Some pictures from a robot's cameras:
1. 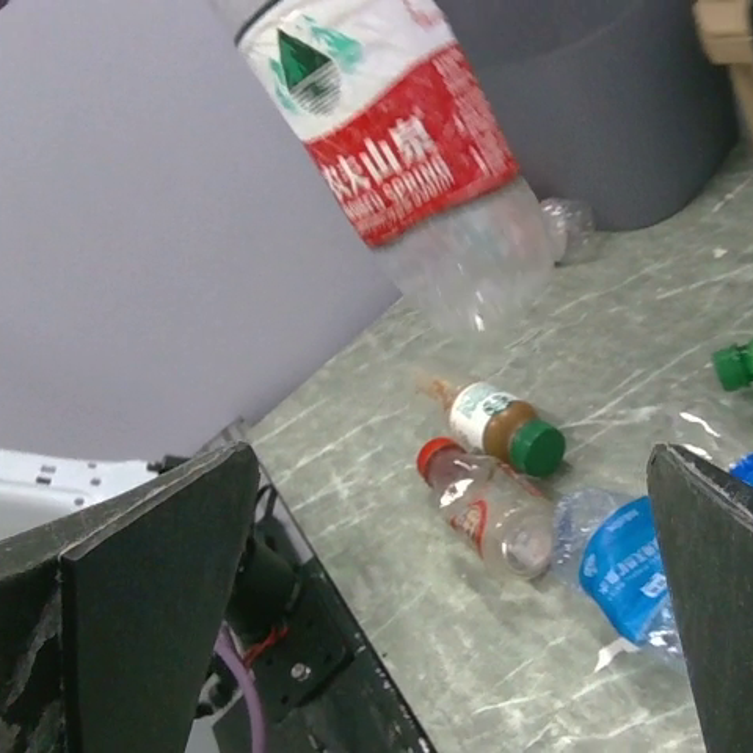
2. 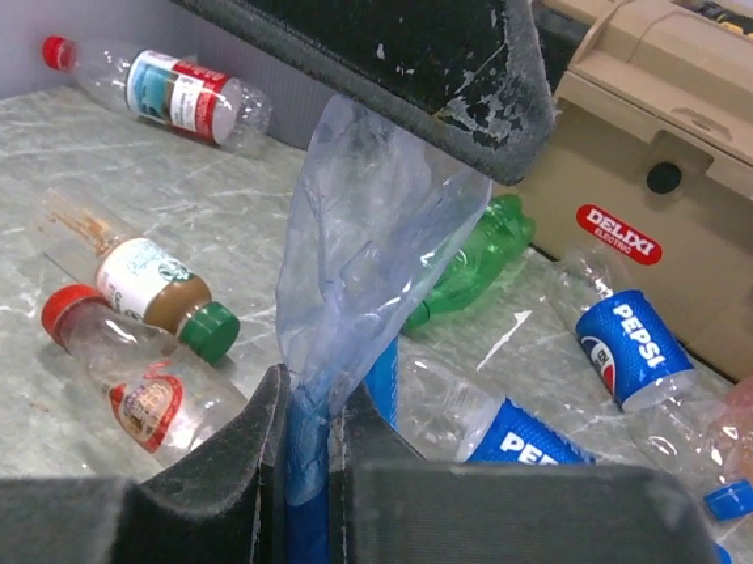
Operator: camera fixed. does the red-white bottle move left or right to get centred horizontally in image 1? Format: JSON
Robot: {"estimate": "left"}
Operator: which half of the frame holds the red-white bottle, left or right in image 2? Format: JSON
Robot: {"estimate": "left"}
